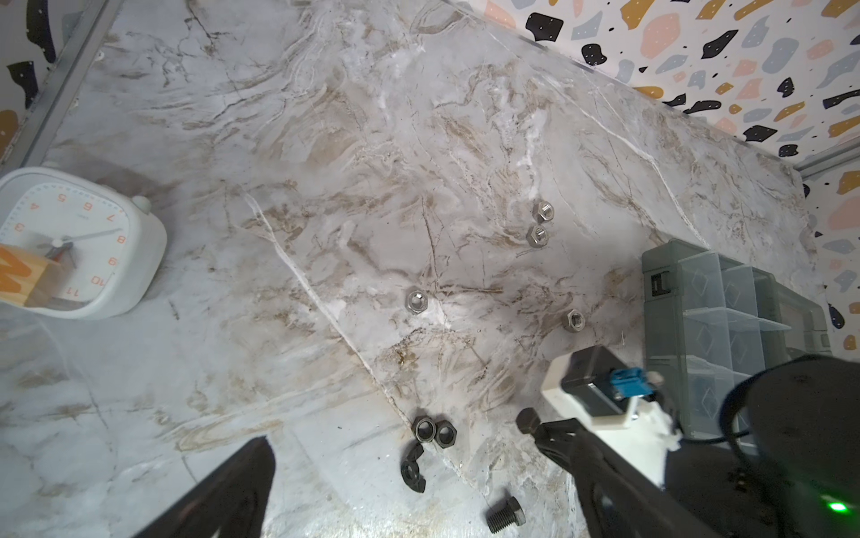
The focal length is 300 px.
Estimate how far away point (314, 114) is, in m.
0.332
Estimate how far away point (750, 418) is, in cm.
14.0
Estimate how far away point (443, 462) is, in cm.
29.6
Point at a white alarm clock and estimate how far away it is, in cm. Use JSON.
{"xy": [93, 260], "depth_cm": 22.3}
